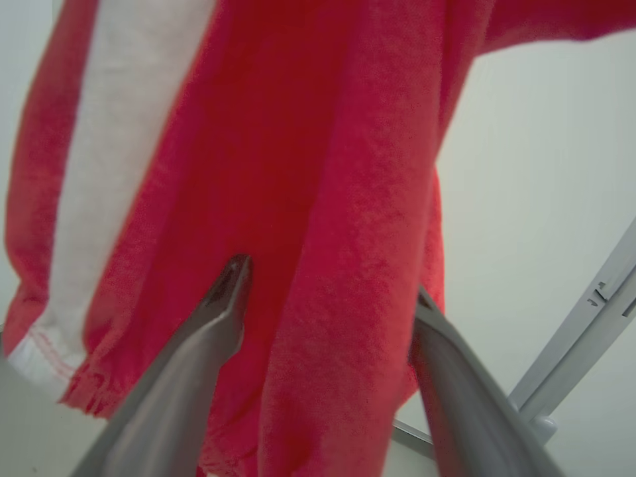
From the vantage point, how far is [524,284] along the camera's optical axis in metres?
0.493

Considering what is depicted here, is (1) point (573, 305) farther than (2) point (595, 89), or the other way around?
(1) point (573, 305)

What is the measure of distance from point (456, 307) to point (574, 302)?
0.524 feet

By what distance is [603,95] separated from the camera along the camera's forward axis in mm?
399

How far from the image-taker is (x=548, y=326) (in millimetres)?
497

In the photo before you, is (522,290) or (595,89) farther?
(522,290)

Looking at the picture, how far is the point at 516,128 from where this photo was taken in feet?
1.440

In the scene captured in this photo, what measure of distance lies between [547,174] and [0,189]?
31.85 inches

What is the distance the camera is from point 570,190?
44.0 cm

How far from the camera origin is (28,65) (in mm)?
441

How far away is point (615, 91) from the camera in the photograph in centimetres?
39.4

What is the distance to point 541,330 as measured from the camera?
1.646ft

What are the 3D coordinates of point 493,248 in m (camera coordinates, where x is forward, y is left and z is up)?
(0.492, -0.260, -0.014)

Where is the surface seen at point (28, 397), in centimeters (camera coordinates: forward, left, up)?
(55.4, 53.1, -29.3)

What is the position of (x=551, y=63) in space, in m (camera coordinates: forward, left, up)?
(0.405, -0.292, 0.219)

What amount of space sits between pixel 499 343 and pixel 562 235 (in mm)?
192

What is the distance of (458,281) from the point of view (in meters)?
0.521

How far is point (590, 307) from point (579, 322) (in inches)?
1.09

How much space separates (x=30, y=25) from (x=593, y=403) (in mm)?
1013

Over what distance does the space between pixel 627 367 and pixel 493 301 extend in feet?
0.686
